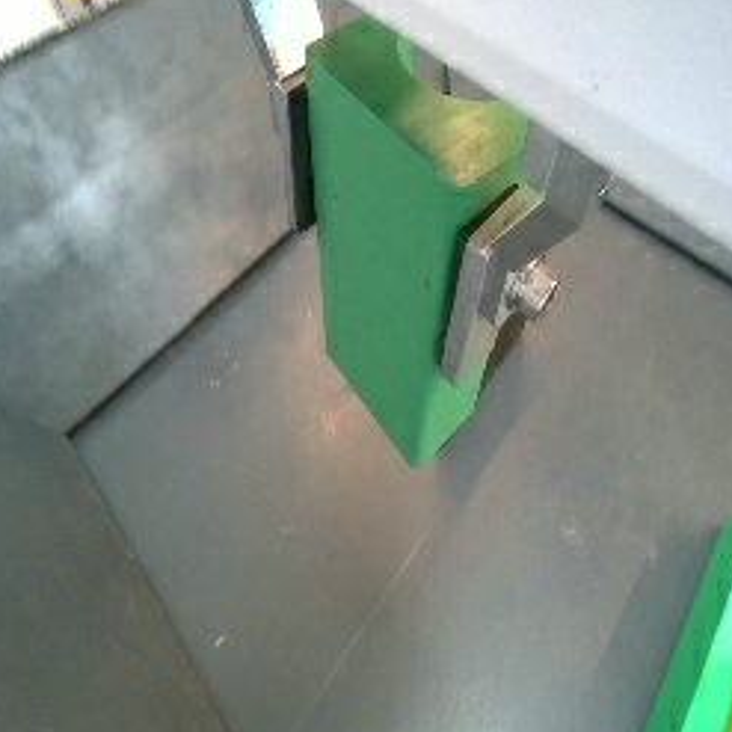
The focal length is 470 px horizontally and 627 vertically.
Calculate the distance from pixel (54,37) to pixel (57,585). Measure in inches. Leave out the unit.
12.9

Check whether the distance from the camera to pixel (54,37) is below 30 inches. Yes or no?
yes

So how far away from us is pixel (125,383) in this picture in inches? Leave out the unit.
15.5

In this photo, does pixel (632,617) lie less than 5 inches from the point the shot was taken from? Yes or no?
no

